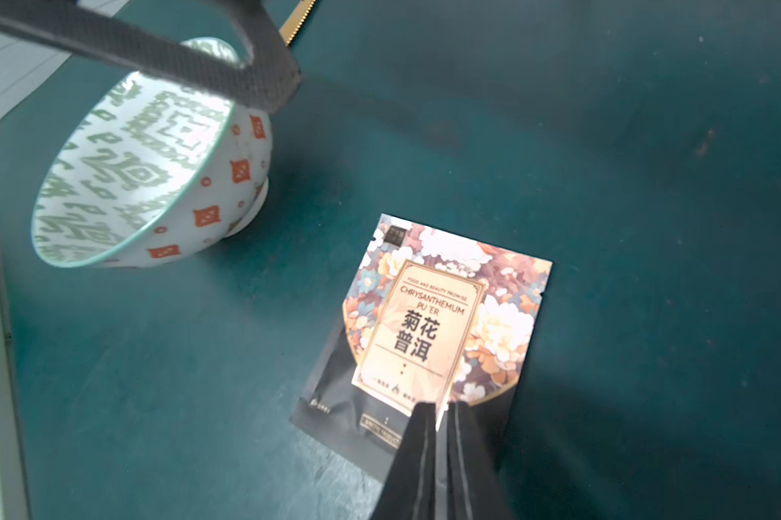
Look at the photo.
the loose tea bag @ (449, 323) depth value (mm):
135
hand lateral shift for the loose tea bag (mm):
right by 6
